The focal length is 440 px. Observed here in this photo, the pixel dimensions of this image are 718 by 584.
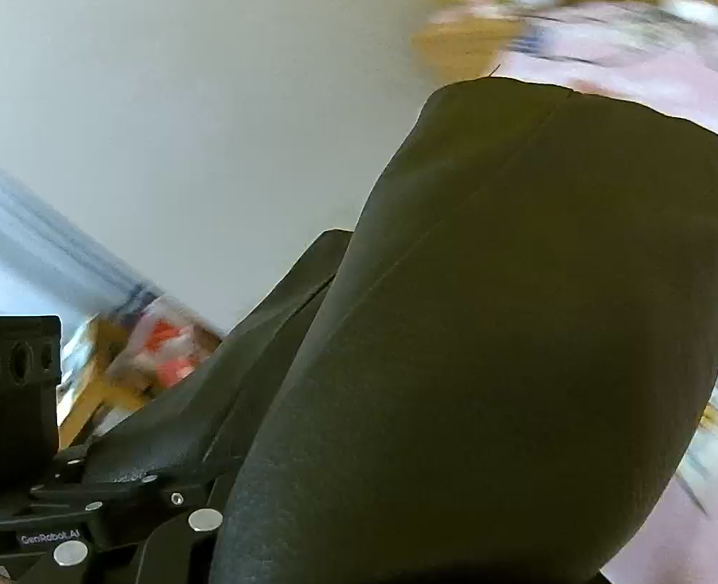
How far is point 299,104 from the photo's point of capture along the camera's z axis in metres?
1.276

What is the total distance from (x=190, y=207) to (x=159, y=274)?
9.25 inches

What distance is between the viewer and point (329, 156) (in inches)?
55.37

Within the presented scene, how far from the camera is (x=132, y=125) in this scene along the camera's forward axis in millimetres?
1042

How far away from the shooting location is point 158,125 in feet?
3.544

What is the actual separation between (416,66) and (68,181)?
1.201m

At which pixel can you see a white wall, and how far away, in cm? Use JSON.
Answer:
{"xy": [161, 65], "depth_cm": 101.0}

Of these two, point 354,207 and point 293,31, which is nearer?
point 293,31

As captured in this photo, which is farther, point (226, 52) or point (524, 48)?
point (226, 52)

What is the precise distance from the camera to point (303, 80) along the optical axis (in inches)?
49.11

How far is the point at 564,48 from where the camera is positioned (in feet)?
2.500

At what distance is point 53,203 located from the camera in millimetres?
1011

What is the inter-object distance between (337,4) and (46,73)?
0.895 m

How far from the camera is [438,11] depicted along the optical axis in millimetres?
1342

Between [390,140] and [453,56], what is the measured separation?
0.402 m

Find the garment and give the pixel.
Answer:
(504, 365)

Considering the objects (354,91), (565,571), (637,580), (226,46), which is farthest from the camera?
(354,91)

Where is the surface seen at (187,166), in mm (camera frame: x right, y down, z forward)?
(-493, -378, 1179)

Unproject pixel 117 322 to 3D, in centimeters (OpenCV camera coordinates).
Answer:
(-106.6, 12.2, 172.7)
